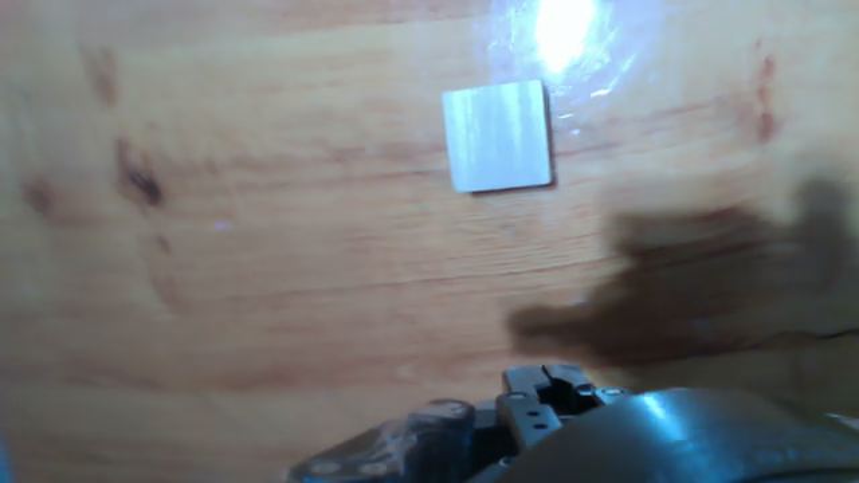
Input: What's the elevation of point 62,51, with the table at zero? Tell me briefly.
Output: Measured up from the table, point 62,51 is at 0 mm.
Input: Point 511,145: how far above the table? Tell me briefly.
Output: Point 511,145 is 58 mm above the table.
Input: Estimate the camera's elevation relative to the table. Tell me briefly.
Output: The camera is 416 mm above the table.
